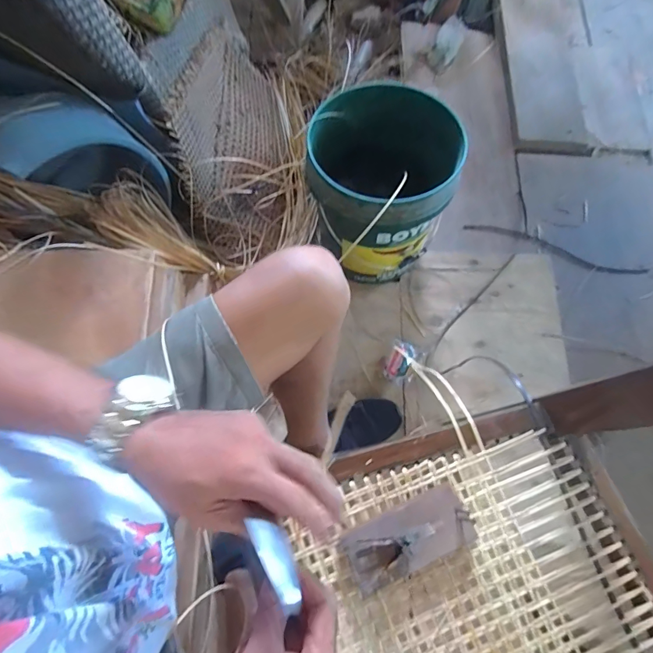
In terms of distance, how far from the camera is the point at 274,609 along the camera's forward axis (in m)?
0.294

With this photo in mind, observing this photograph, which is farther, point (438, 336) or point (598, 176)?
point (598, 176)

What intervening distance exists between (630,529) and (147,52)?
98.3 centimetres

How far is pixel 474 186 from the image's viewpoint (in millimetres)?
1049

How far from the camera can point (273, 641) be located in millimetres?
280

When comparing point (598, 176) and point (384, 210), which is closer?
point (384, 210)

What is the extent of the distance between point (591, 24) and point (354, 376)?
4.589ft

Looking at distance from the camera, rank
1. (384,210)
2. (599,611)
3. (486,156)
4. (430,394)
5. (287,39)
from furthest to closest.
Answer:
(287,39)
(486,156)
(430,394)
(384,210)
(599,611)

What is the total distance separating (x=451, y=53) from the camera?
117.2 centimetres

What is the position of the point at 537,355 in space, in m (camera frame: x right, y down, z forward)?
(0.488, 0.067, 0.914)

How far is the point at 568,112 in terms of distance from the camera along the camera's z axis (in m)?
1.147

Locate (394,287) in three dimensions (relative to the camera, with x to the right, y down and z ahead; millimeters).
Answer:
(164, -94, 950)

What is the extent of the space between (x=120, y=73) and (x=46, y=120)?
0.438 ft

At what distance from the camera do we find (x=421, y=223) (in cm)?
75.4

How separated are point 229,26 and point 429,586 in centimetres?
115.7

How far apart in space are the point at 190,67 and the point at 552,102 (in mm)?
1018

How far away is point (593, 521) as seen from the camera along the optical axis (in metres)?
0.430

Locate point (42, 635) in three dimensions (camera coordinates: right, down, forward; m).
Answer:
(-0.169, 0.183, 0.235)

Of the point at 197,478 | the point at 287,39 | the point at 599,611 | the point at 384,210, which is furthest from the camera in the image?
the point at 287,39

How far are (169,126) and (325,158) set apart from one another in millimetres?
309

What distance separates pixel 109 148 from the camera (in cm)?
66.3

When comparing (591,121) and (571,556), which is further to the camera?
(591,121)

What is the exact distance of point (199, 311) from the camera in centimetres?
44.2
